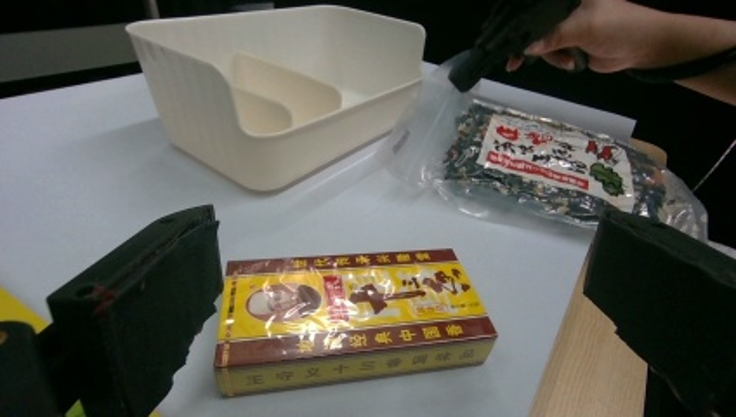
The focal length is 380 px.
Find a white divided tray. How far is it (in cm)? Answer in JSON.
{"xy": [282, 84], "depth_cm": 32.0}
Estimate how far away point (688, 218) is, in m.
0.281
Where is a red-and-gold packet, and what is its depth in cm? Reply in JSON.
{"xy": [334, 318], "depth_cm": 16.5}
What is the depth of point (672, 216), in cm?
28.0
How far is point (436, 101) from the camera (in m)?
0.376
